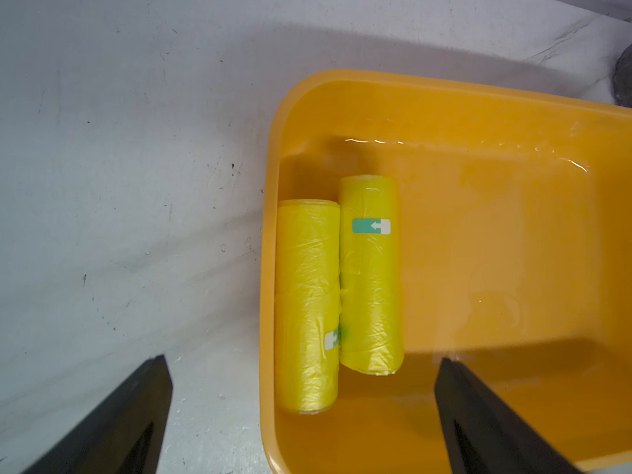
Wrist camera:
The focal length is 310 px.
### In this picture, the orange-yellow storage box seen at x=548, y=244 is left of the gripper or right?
right

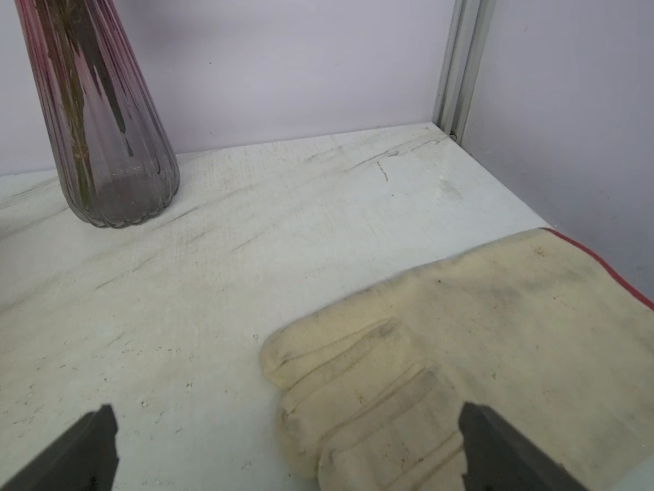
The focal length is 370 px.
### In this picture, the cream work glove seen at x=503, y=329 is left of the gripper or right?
right

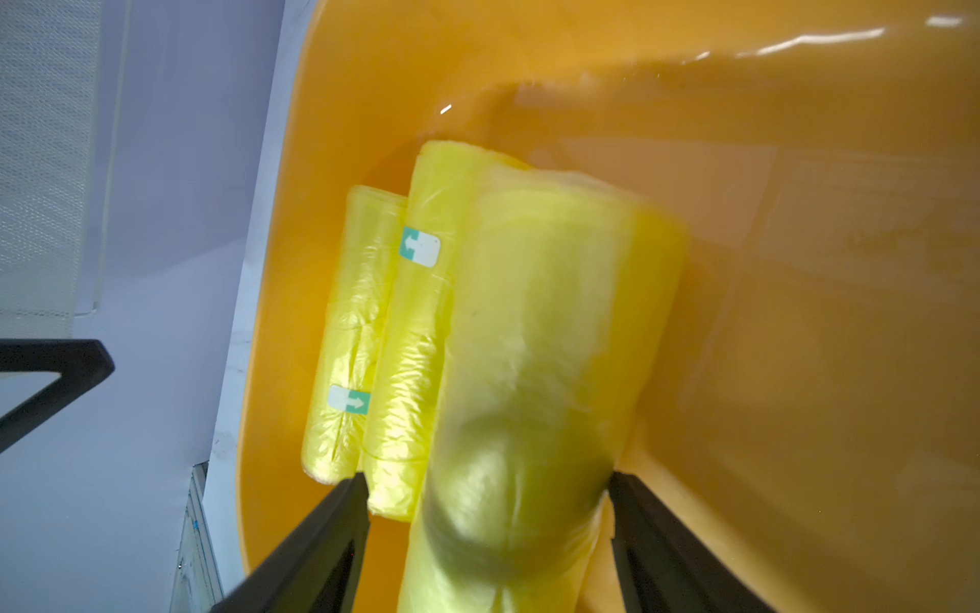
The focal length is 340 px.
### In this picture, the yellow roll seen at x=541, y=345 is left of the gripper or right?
right

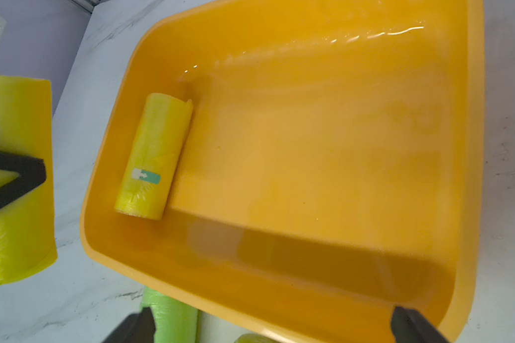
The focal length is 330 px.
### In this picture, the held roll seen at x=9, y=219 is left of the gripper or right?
left

